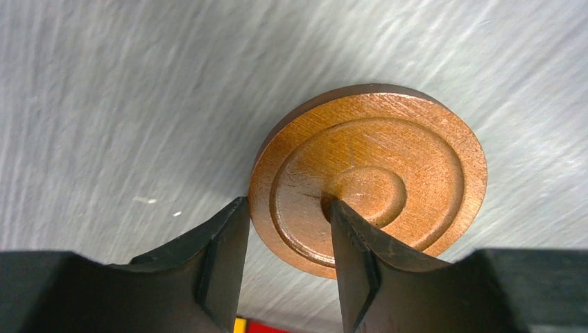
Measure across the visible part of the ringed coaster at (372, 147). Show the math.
Actual size ≈ 10.4 cm
Edge pixels: (250, 203), (482, 150)
Apparent size = √((482 - 250)² + (203 - 150)²) = 238 px
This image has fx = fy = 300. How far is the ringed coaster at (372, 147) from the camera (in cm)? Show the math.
Distance from the camera = focal length · actual size / apparent size = 300 · 10.4 / 238 = 13.1 cm
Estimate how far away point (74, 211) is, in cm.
16.0
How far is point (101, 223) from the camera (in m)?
0.164
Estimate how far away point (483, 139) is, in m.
0.133
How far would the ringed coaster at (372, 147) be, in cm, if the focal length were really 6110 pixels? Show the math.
Distance from the camera = focal length · actual size / apparent size = 6110 · 10.4 / 238 = 267.0 cm
